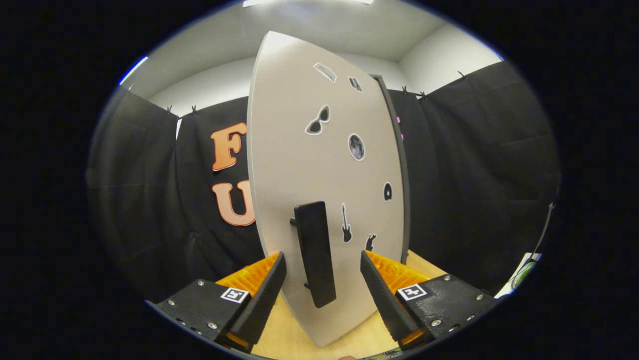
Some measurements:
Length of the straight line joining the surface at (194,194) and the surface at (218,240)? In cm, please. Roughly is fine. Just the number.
37
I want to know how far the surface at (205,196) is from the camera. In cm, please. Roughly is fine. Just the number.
82
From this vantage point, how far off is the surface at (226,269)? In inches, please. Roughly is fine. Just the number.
31
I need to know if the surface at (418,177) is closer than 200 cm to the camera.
yes
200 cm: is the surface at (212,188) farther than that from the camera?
no
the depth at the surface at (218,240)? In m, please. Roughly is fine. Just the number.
0.82
